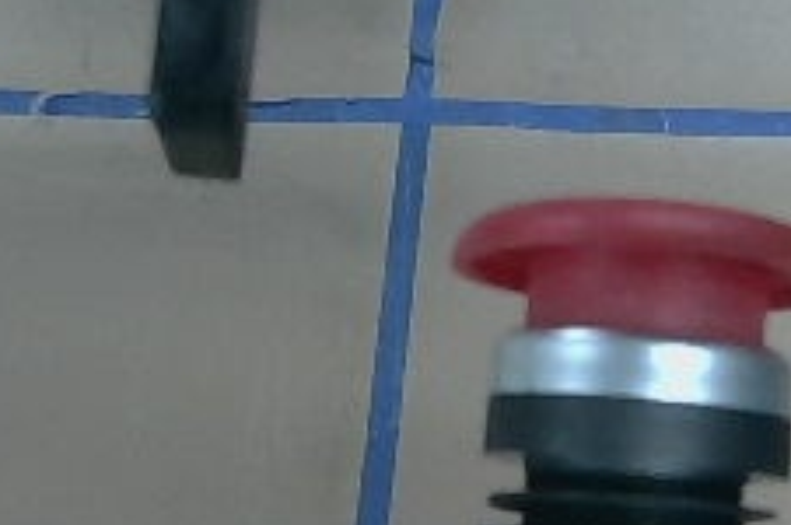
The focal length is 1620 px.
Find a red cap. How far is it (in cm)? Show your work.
Pixel: (624, 264)
Endpoints: (647, 333), (658, 201)
Apparent size = √((658 − 647)² + (333 − 201)²) = 132 px
True size ≈ 1.2 cm
Distance from the camera = focal length × true size ÷ apparent size = 1620 × 1.2 ÷ 132 = 14.7 cm
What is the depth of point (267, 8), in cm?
58.2
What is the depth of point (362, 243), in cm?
53.8
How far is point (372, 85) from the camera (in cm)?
56.4
